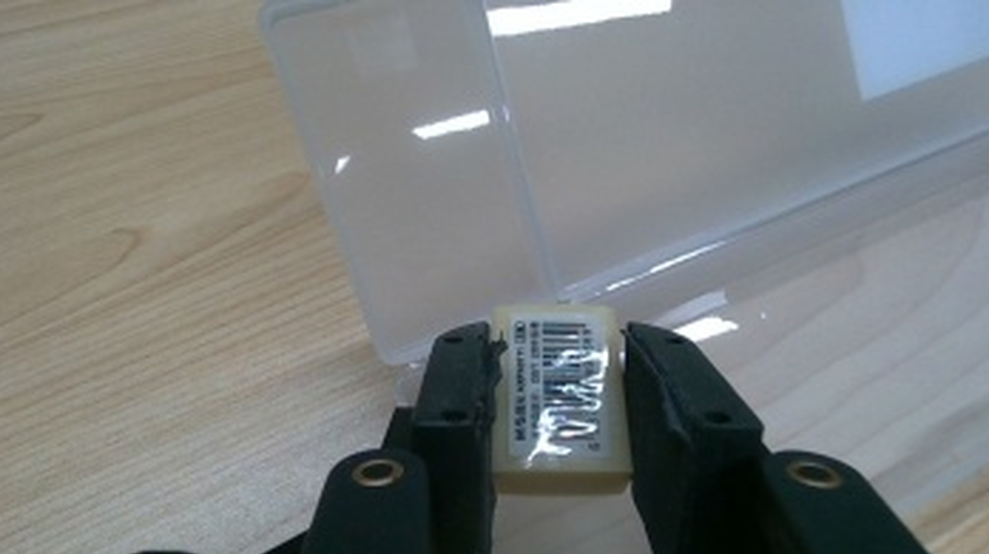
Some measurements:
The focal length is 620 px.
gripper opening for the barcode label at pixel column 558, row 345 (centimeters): 1.6
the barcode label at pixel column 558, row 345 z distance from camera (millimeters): 109
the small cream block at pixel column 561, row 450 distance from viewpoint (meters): 0.094
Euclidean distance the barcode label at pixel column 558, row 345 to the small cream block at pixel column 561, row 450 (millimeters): 22
